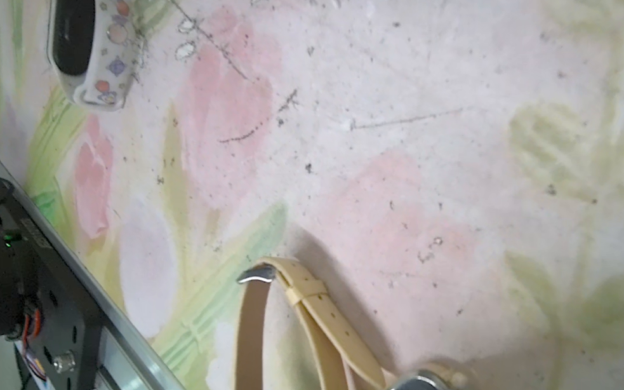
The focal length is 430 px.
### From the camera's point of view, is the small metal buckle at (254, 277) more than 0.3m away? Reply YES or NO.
NO

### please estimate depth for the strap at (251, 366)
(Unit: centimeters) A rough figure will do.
~15cm

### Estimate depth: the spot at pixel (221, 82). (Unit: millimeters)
~182mm

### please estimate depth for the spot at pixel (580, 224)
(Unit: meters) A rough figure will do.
~0.09m

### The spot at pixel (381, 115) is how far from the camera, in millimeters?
~126mm

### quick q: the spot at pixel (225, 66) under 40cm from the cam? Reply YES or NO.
YES

